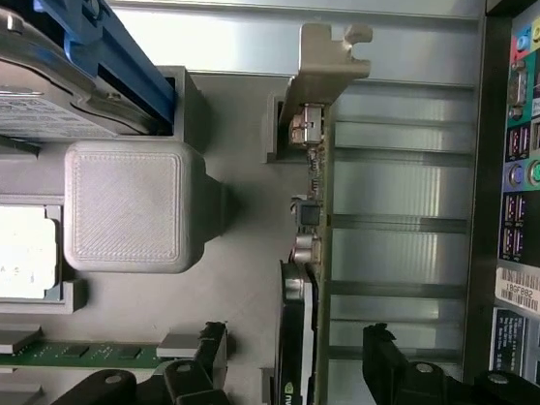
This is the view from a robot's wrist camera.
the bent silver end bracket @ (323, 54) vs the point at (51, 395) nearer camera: The bent silver end bracket @ (323, 54)
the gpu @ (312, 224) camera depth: 15.1 cm
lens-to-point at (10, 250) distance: 20.5 cm
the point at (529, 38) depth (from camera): 19.5 cm
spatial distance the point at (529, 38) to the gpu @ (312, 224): 15.5 cm
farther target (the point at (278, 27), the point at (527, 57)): The point at (278, 27)
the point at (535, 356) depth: 20.1 cm
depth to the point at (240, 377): 22.1 cm
